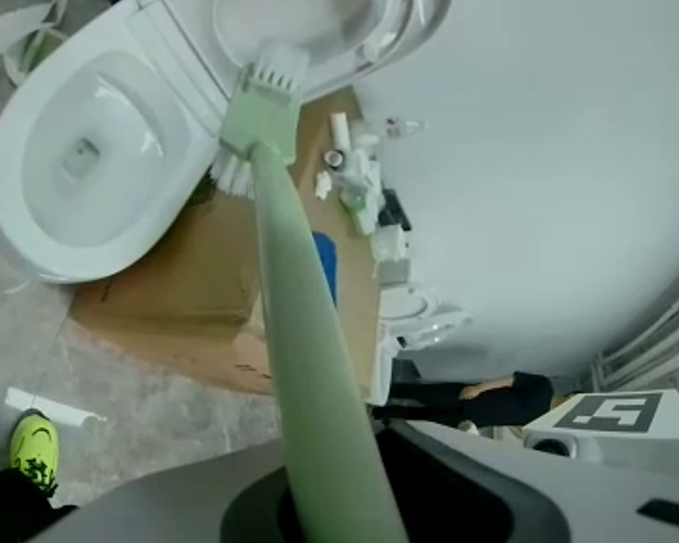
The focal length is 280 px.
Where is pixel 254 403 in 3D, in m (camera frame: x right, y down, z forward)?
(-0.421, 0.629, 1.297)

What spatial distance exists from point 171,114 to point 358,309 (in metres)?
0.698

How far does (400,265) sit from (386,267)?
6.1 centimetres

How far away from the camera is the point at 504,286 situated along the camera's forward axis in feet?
4.834

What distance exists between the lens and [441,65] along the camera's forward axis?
671 millimetres

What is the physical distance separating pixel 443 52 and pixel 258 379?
979 mm

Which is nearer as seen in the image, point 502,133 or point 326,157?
point 326,157

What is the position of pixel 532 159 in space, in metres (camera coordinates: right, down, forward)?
(0.674, -0.410, 0.834)

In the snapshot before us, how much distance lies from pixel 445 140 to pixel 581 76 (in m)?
0.484

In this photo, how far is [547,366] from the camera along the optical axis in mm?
2479

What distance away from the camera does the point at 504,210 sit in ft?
3.435

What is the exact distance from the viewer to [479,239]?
120.4cm

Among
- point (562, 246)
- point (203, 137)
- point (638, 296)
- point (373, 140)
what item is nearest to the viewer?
point (203, 137)

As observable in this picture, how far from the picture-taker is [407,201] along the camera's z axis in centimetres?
110.7

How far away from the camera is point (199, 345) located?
49.5 centimetres

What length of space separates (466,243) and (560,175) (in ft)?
1.697

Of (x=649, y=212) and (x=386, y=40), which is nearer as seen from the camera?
(x=386, y=40)

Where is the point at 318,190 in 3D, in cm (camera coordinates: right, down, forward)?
(-4.8, -18.0, 62.3)

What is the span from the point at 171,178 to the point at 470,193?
0.980 m

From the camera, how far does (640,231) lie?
93.3 centimetres

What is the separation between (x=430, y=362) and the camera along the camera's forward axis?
262.3 cm

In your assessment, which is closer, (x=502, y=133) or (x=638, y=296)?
(x=502, y=133)

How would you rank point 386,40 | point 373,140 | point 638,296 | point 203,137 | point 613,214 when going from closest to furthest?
1. point 386,40
2. point 203,137
3. point 373,140
4. point 613,214
5. point 638,296
